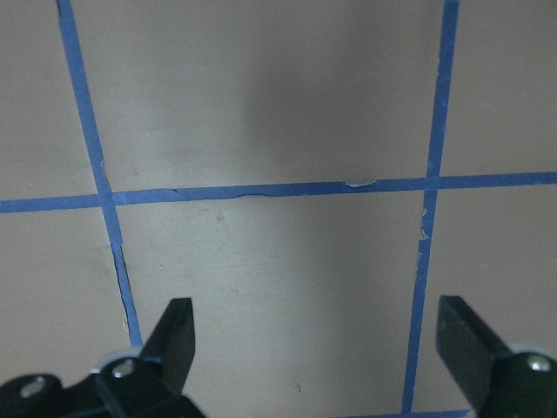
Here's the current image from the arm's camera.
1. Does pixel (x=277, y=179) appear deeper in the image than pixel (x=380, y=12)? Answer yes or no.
yes
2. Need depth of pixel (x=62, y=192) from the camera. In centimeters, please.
approximately 29.3 cm
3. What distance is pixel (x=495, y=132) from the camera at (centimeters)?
approximately 28.6 cm
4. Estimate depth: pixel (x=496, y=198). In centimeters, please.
approximately 30.5 cm
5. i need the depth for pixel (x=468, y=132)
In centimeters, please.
approximately 28.6 cm
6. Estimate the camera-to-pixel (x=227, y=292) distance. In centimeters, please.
approximately 32.9 cm
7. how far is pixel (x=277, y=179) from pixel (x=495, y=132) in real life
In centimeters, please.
approximately 15.8 cm
